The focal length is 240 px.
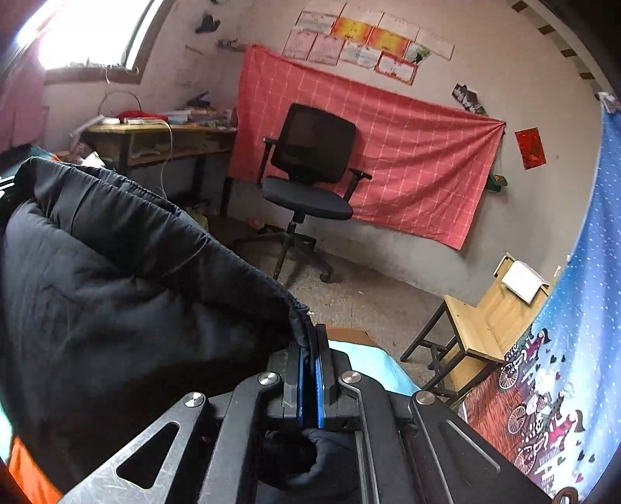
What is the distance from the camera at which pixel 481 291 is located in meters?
1.66

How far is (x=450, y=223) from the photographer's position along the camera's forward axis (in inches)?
59.30

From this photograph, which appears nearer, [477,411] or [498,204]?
[477,411]

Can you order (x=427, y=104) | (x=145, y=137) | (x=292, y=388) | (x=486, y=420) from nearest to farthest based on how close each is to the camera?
(x=292, y=388)
(x=486, y=420)
(x=145, y=137)
(x=427, y=104)

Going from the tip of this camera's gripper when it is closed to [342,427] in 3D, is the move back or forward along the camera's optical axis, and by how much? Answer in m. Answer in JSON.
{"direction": "back", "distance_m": 0.061}

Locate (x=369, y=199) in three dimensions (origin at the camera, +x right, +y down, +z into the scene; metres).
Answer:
(0.416, -0.485, 1.528)

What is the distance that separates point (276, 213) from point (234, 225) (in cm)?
33.0

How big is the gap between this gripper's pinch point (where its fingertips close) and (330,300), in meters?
1.23

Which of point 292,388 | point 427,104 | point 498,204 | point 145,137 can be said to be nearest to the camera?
point 292,388

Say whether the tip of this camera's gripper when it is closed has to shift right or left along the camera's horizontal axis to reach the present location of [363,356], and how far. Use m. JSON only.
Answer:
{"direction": "right", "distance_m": 0.096}

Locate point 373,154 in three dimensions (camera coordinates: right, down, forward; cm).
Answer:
(43.1, -75.8, 138.1)

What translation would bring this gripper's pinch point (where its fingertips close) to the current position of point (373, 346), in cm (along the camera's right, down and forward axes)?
(12.4, 10.9, 29.6)

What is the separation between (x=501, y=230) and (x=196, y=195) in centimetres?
248.1

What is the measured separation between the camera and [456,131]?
1178 millimetres

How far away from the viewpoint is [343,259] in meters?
1.79

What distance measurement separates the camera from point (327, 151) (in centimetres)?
130.1

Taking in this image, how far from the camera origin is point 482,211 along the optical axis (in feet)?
4.58

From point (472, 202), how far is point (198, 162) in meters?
2.08

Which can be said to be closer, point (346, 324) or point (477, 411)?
point (477, 411)

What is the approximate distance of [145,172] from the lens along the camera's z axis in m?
1.04

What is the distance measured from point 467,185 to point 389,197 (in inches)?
24.24

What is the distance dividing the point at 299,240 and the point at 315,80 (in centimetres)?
109.4

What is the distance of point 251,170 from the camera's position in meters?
1.49

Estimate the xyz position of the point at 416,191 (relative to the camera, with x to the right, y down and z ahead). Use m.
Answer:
(0.744, -0.542, 1.444)

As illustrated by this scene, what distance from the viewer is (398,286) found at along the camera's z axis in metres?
1.73

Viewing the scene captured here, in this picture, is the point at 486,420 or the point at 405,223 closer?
the point at 486,420

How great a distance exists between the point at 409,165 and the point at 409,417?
164.3 cm
